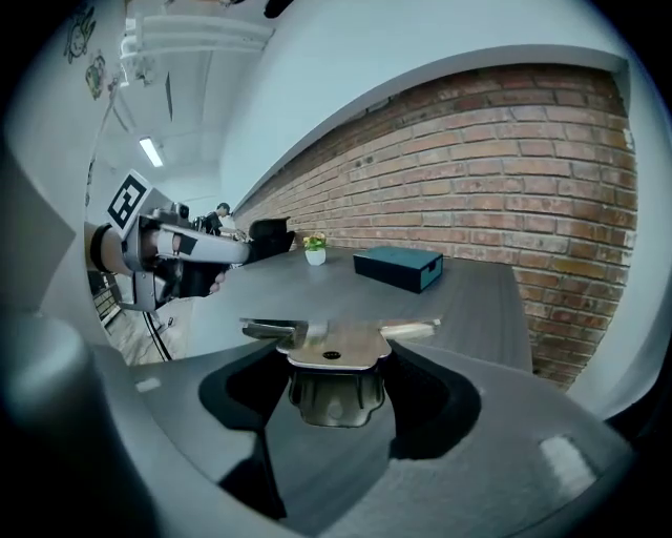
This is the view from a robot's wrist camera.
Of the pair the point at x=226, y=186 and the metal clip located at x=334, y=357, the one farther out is the point at x=226, y=186.
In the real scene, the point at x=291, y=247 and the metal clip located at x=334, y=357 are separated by 59 in, point to point.
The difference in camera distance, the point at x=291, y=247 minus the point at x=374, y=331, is 55 in.
